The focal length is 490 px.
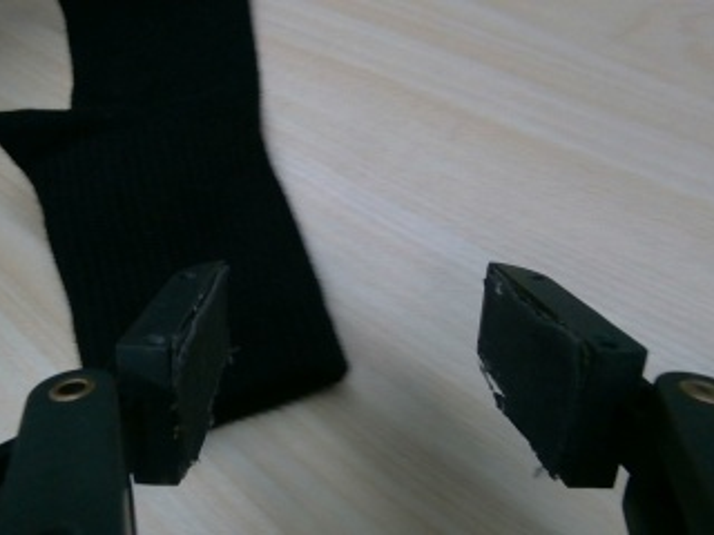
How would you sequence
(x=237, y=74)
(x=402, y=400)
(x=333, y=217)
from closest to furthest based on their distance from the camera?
(x=402, y=400) → (x=333, y=217) → (x=237, y=74)

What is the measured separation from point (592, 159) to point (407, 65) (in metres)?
0.072

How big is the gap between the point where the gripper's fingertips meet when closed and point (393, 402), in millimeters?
37

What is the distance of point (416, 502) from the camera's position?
0.121 m

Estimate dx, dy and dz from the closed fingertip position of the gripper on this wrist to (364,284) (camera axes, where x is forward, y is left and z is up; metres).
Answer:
(0.034, -0.004, 0.001)

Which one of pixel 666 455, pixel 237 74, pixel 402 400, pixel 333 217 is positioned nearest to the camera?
pixel 666 455

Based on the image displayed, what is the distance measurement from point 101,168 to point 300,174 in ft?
0.238

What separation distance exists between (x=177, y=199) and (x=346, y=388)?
0.276ft

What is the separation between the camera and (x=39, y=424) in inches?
2.23

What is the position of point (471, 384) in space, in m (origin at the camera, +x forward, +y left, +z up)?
(0.133, -0.030, -0.031)

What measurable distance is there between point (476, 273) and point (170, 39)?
0.159 meters

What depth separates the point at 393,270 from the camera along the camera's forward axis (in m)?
0.148

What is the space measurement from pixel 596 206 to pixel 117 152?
0.529 ft

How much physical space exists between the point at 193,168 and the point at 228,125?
2.2cm

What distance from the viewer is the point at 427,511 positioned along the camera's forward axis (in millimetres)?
120

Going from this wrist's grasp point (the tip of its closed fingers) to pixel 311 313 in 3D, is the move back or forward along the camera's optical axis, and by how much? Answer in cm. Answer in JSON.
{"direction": "forward", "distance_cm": 2.8}

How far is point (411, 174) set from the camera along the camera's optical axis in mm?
161

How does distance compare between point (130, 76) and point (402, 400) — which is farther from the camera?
point (130, 76)

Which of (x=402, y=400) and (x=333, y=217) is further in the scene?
(x=333, y=217)

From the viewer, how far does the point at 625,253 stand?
145 millimetres

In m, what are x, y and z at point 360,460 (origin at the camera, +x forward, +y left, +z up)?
(0.126, -0.001, -0.050)

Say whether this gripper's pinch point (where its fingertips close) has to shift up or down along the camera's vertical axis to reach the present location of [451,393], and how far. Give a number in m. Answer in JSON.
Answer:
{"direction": "down", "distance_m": 0.027}

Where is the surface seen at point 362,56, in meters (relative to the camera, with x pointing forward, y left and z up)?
(0.185, -0.002, 0.080)

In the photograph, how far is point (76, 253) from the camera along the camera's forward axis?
154 mm

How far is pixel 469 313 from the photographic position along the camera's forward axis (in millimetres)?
141

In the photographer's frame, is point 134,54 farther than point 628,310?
Yes

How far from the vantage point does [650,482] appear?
0.066m
